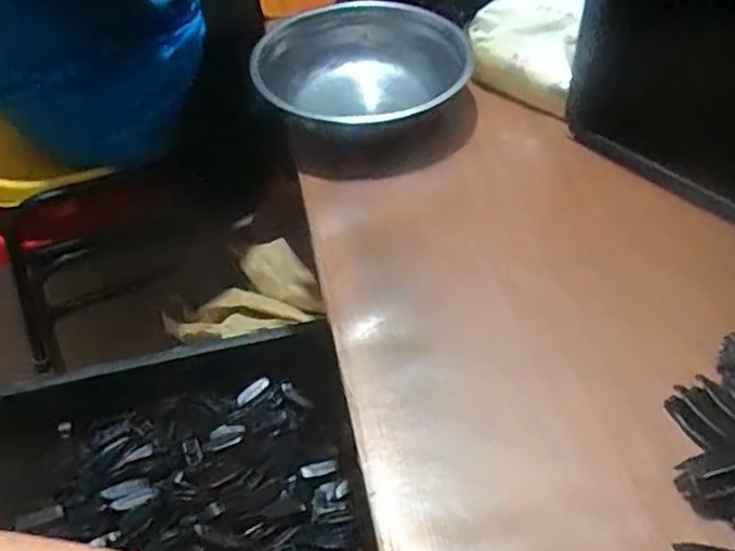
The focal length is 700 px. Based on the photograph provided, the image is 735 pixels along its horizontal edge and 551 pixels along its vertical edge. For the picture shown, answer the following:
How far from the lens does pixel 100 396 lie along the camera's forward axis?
90.8 centimetres

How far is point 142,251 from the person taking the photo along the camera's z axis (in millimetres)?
1097

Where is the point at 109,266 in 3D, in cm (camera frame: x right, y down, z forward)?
(-39.8, -1.3, 109.0)

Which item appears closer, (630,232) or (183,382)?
(630,232)

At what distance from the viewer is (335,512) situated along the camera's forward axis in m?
0.785

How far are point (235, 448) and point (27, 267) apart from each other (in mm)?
454

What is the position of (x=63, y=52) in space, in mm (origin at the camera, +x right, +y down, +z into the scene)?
(-385, -282, 896)

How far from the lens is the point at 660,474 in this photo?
0.433 meters

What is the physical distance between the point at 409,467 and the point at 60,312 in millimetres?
847

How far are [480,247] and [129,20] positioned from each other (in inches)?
23.35

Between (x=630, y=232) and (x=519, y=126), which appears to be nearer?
(x=630, y=232)

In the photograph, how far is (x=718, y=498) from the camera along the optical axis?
0.401 m

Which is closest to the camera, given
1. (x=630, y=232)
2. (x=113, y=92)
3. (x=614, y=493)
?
(x=614, y=493)

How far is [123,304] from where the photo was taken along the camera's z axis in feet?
3.715

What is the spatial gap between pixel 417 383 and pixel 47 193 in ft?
2.356

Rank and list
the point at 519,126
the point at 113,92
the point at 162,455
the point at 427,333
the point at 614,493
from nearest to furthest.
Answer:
the point at 614,493
the point at 427,333
the point at 519,126
the point at 162,455
the point at 113,92

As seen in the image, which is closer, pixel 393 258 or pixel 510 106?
pixel 393 258

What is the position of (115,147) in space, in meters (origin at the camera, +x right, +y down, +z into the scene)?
(-0.387, -0.196, 1.084)

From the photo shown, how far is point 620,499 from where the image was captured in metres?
0.426

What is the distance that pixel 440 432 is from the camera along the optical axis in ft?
1.525

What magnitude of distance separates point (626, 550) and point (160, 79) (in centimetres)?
84.1

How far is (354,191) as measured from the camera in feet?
2.088

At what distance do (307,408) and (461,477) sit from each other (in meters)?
0.484
